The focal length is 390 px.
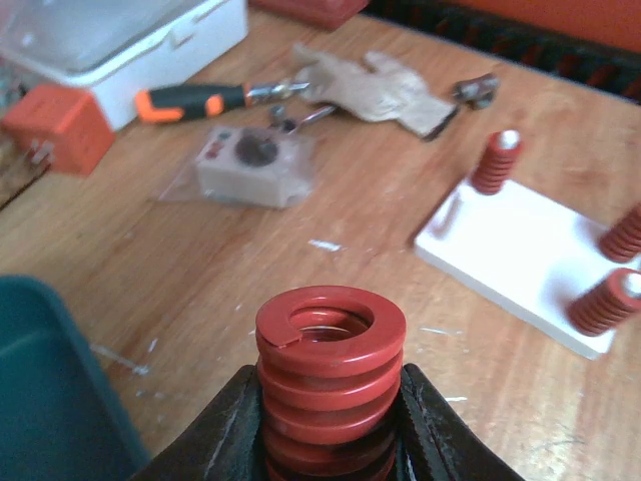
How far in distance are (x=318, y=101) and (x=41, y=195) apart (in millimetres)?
297

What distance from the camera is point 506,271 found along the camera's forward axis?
1.032 ft

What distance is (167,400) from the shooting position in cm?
26.9

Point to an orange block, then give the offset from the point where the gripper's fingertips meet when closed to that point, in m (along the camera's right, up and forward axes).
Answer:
(54, 125), offset (-0.241, 0.139, 0.244)

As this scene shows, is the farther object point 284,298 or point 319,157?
point 319,157

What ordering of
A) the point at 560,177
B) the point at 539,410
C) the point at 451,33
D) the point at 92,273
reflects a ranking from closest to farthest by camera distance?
the point at 539,410 → the point at 92,273 → the point at 560,177 → the point at 451,33

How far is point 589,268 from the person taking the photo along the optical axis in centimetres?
31.6

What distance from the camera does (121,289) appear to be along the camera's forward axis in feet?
1.04

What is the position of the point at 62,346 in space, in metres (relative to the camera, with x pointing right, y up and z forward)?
(-0.195, -0.074, 0.285)

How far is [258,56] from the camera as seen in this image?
1.677 ft

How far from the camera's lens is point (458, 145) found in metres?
0.42

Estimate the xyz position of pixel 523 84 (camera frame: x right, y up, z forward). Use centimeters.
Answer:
(24.7, 20.3, 48.8)

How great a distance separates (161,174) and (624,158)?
48.5 centimetres

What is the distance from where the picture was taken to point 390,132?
430mm

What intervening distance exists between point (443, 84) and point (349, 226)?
255 mm

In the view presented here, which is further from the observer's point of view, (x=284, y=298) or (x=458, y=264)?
(x=458, y=264)

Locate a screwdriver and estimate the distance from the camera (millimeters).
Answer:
[200,97], 414 millimeters

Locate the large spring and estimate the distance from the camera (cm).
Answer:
(331, 351), 6.5 cm

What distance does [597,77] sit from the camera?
514 millimetres

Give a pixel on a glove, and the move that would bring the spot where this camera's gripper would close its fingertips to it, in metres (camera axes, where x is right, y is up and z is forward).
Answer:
(375, 84), offset (0.053, 0.215, 0.345)

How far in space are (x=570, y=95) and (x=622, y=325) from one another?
0.31 m
